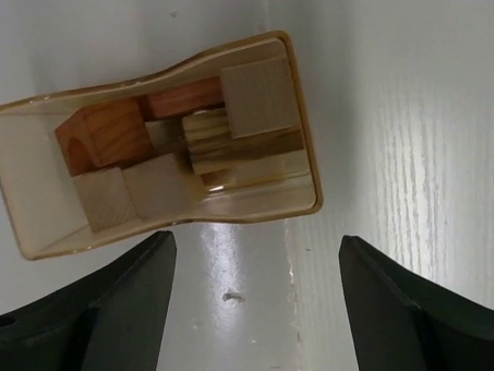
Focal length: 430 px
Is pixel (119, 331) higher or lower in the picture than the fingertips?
Lower
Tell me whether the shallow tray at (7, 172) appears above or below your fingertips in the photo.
Above
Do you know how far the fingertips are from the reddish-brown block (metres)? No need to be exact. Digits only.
0.10
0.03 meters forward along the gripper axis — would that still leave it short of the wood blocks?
Yes
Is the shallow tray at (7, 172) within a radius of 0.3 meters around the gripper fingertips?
Yes
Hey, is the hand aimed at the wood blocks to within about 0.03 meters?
No
